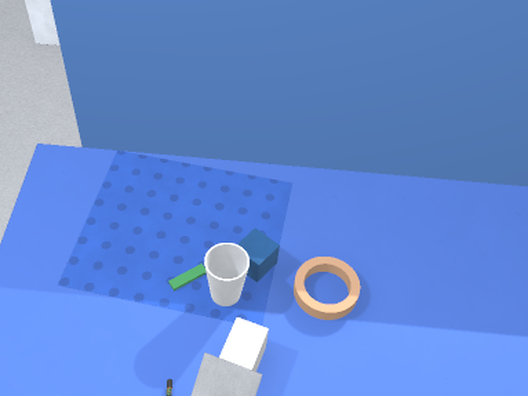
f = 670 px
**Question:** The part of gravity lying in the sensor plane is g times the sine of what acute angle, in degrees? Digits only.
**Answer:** 39

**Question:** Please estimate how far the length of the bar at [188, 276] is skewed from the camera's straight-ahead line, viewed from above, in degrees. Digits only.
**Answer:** 50

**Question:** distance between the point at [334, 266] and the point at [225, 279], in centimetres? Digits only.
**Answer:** 21

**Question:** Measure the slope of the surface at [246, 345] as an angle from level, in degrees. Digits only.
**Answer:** 0

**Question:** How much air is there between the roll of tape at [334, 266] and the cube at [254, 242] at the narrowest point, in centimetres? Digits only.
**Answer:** 4

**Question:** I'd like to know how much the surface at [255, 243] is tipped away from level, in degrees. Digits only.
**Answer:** 0

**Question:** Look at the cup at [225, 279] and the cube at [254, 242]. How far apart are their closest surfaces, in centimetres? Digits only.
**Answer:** 2

